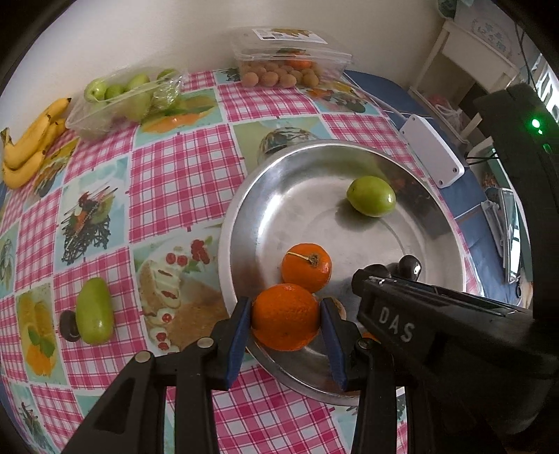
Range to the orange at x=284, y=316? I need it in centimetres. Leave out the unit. 10.8
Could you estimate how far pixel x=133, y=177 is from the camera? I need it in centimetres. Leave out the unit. 18.4
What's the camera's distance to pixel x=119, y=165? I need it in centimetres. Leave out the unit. 18.6
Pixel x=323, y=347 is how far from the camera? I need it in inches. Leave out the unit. 6.1
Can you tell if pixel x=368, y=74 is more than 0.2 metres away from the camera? Yes
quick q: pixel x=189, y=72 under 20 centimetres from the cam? No
